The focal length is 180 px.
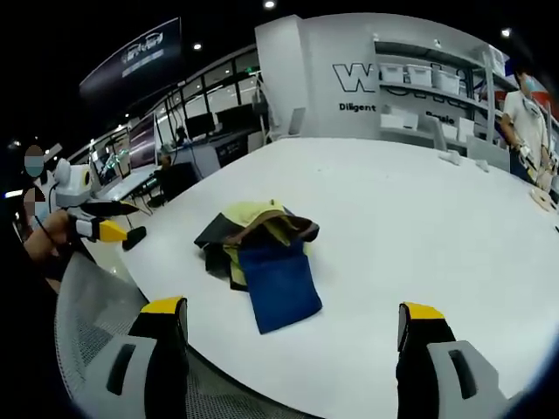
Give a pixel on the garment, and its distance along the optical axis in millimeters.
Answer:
(252, 236), 279 millimeters

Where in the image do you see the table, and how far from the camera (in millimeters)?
(420,218), 330 millimeters

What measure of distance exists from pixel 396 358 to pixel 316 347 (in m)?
0.098

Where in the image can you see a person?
(527, 113)

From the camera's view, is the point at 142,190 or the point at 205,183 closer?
the point at 205,183

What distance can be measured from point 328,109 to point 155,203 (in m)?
3.167

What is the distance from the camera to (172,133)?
427.5 centimetres

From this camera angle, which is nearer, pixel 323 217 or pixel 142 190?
pixel 323 217

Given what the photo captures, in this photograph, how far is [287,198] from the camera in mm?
473

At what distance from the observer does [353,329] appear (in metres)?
0.185

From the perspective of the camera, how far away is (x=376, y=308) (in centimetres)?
20.1

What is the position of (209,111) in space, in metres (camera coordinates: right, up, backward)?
(-1.900, 2.532, -3.516)

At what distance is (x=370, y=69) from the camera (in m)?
1.711

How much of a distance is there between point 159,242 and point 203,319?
0.288 meters

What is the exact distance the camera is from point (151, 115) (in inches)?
19.28

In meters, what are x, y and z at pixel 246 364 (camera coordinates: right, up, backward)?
(-0.051, -0.173, -0.163)

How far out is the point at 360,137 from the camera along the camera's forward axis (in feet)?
7.753

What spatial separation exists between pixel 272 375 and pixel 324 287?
0.462 feet

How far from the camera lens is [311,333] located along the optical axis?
19.2 cm

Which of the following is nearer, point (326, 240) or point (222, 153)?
point (326, 240)
